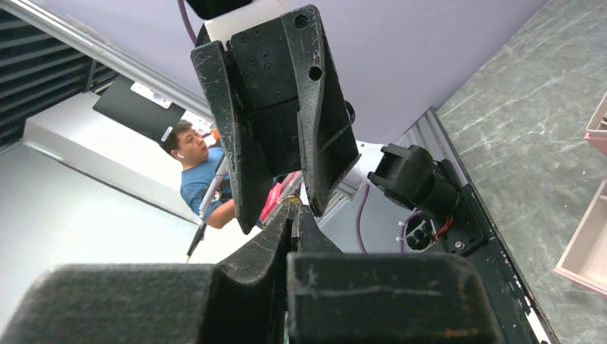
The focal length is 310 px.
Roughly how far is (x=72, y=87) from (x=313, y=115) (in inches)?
150.82

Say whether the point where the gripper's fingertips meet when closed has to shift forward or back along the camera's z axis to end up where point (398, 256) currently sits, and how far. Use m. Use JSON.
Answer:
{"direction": "back", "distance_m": 0.114}

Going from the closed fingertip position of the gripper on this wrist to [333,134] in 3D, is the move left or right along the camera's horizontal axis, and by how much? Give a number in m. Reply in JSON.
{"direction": "right", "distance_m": 0.021}

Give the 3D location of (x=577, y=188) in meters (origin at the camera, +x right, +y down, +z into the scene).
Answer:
(0.313, 0.021, 0.358)

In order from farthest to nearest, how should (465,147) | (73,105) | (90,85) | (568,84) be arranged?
(90,85), (73,105), (465,147), (568,84)

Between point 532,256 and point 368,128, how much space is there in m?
0.469

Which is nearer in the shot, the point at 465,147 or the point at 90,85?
the point at 465,147

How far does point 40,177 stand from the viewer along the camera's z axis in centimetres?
267.3

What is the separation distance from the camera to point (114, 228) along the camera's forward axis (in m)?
2.731

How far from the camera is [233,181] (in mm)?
163

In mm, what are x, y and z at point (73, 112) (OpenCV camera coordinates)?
(-2292, -567, 2987)

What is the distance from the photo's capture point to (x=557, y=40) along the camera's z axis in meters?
0.494

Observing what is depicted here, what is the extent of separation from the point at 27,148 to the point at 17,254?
1035 mm

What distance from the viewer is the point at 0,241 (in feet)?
7.427

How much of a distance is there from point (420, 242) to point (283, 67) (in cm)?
42.5

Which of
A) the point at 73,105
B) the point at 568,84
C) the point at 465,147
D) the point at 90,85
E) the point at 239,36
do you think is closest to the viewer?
the point at 239,36

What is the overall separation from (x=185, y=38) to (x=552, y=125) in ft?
2.204

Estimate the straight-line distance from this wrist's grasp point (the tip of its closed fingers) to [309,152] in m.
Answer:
0.029

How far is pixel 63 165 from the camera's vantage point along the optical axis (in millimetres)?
2841

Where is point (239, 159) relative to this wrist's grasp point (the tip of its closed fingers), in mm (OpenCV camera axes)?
(-32, -25, 19)

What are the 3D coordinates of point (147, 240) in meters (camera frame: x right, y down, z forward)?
(-1.474, 0.635, 2.808)

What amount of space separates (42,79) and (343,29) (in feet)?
10.559

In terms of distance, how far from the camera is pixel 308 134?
6.38 inches

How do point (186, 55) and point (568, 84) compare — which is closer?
point (568, 84)

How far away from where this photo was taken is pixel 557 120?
0.424 m

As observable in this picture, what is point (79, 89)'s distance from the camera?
3.151m

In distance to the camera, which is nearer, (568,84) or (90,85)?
(568,84)
